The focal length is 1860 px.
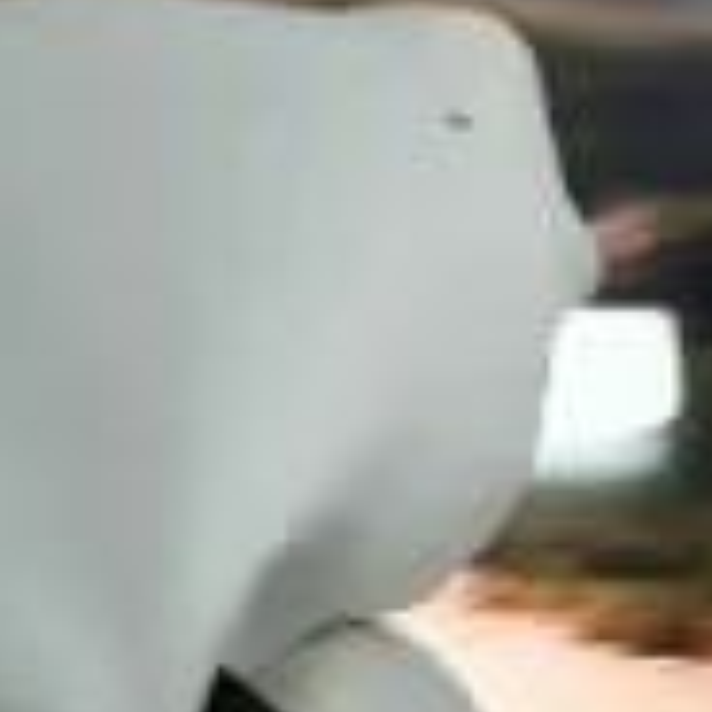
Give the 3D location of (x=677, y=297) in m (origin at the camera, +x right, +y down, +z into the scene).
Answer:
(0.092, -0.017, 0.559)

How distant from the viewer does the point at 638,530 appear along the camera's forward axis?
529 millimetres

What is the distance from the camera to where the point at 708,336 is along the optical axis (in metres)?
0.557

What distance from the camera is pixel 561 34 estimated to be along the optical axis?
1.897 ft

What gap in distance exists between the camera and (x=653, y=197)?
0.568 m

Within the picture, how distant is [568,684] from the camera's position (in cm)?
50.7

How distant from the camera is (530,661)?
50.6cm

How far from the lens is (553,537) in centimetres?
52.1

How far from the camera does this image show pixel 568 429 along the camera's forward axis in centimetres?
53.4

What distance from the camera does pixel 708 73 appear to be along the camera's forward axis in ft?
1.930
